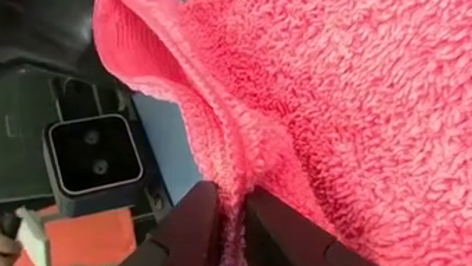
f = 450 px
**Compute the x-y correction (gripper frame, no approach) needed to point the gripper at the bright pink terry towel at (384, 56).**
1.6 inches to the right, then 1.3 inches up

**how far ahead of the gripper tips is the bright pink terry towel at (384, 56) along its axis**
~0.7 inches

